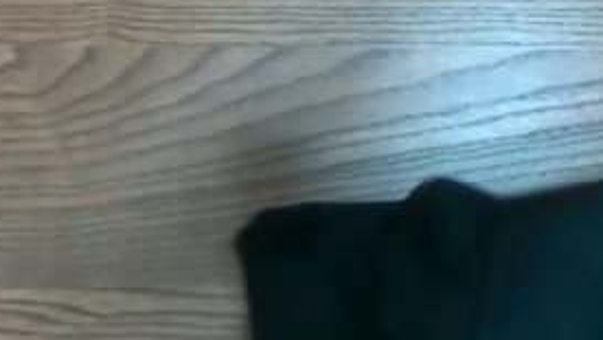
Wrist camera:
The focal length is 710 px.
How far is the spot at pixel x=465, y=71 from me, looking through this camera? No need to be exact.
352 mm
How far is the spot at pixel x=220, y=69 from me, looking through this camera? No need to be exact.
365 mm
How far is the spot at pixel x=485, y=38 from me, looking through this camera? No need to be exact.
351 mm
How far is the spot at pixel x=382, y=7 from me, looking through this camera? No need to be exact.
356 mm
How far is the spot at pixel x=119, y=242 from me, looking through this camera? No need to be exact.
372 mm
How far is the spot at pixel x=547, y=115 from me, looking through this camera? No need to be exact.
349 mm
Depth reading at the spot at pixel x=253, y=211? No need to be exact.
365 mm
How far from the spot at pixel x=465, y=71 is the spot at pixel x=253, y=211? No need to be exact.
128 mm
